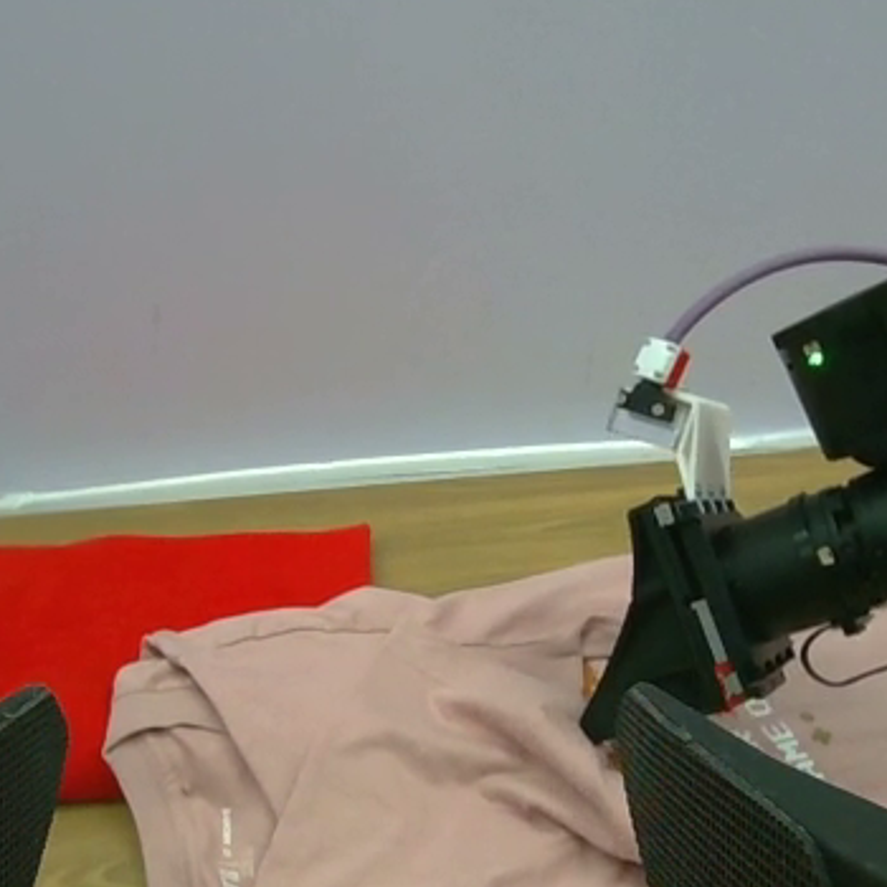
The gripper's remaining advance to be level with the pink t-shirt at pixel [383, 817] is 14.5 cm.
